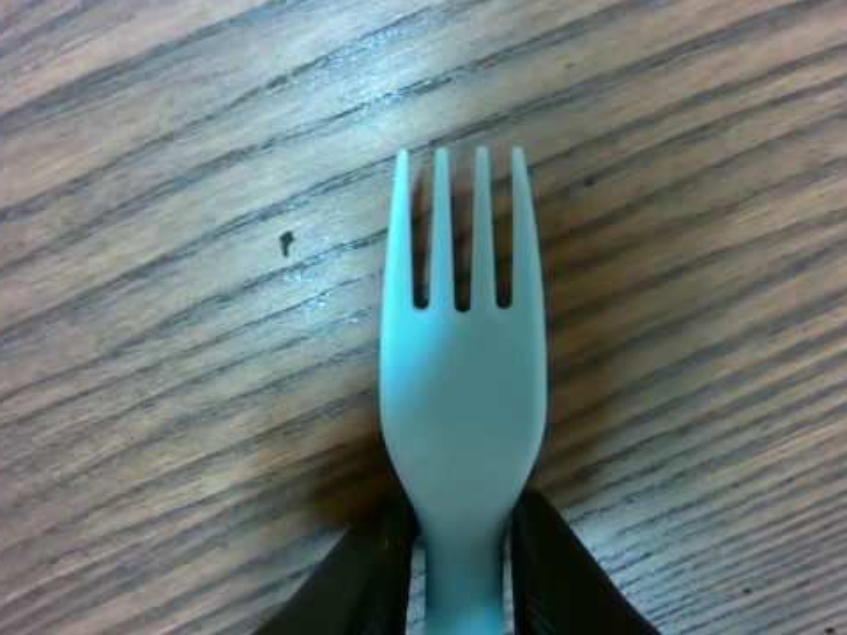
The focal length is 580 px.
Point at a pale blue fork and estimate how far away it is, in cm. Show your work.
Position in the image: (462, 358)
Endpoints: (381, 391), (545, 391)
Span in pixels = 545 - 381 = 164 px
Actual span ≈ 2.4 cm
Depth = focal length × actual span / span in pixels = 580 × 2.4 / 164 = 8.5 cm
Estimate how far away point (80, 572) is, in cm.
9.9
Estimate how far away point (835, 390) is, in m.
0.093
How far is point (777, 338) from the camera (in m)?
0.091
